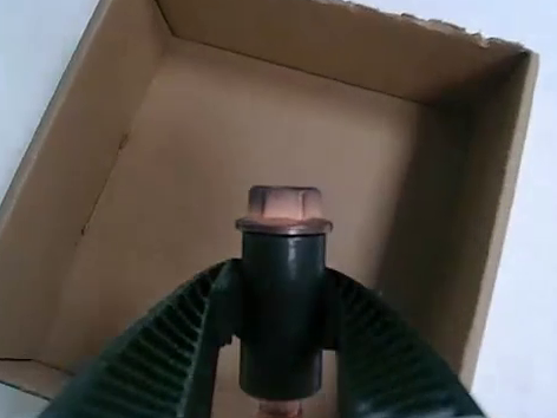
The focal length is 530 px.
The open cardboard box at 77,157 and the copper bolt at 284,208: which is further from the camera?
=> the open cardboard box
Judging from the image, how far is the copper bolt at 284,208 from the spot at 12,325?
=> 11.8 cm
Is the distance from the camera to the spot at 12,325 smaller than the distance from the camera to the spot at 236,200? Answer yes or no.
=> yes
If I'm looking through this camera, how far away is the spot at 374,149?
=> 21.8 cm
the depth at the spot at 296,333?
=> 12.6 cm
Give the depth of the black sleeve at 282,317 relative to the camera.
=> 12.5 cm
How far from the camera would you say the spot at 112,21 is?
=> 19.5 cm
